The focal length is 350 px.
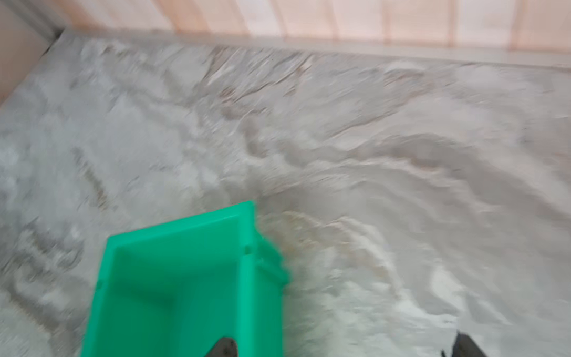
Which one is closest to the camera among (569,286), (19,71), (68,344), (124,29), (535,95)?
(569,286)

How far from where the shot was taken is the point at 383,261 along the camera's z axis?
0.937 feet

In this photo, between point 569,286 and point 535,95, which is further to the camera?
point 535,95

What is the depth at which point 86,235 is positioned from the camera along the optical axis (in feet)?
1.388

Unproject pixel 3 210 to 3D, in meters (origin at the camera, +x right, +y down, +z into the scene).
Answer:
(-0.332, 0.033, 0.494)

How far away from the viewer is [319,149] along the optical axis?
0.358 m

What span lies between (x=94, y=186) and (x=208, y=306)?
22.2 centimetres

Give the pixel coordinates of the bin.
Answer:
(263, 326)

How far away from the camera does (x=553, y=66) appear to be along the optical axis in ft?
0.982

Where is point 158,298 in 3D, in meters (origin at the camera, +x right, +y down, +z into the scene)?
(-0.100, 0.091, 0.322)

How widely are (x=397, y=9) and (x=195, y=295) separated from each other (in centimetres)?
34.3

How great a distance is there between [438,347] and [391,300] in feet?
0.146

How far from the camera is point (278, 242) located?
330 millimetres

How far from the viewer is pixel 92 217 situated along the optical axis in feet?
1.415

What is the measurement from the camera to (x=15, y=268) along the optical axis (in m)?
0.439

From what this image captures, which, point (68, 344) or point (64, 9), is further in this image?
point (64, 9)

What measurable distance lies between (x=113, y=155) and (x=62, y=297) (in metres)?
0.153

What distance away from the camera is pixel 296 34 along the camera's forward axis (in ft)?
1.569
